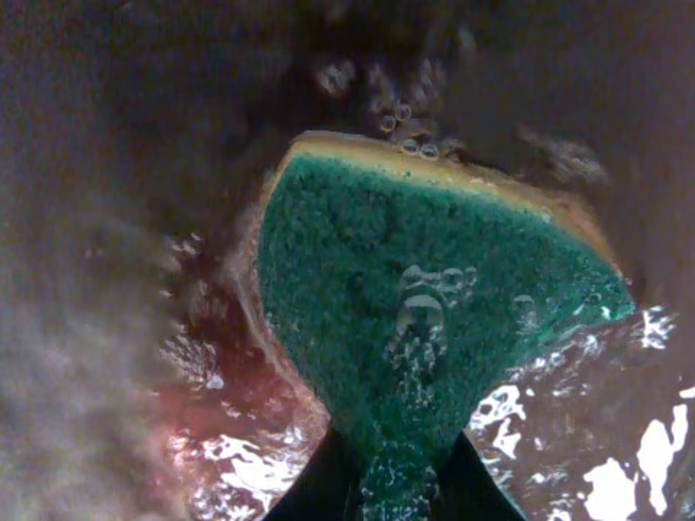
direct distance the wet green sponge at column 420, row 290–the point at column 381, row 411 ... 20 millimetres.
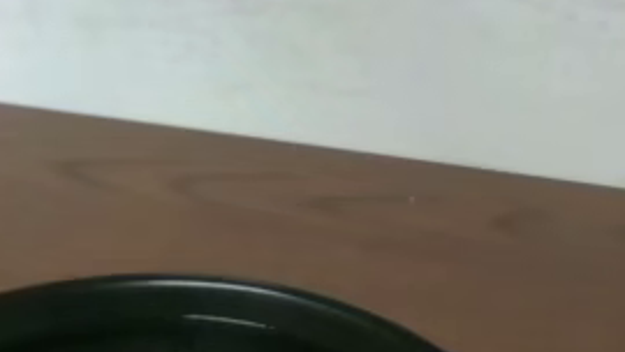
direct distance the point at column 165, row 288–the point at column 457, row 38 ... 309 millimetres.
